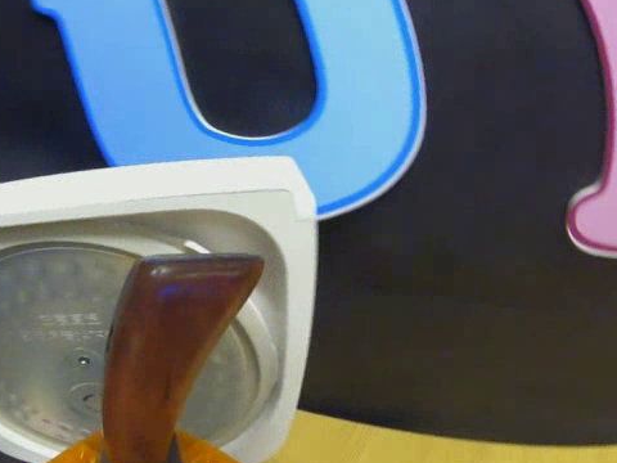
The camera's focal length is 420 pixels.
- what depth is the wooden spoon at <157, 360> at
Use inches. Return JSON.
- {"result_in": 3.2}
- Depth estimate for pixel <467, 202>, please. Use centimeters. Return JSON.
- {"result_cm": 29.1}
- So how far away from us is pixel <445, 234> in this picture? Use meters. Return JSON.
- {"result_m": 0.309}
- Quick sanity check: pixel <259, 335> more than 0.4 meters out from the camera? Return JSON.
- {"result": false}
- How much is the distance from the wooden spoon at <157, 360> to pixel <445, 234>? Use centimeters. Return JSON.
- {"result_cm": 26.8}
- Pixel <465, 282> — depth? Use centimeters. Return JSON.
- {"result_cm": 32.5}
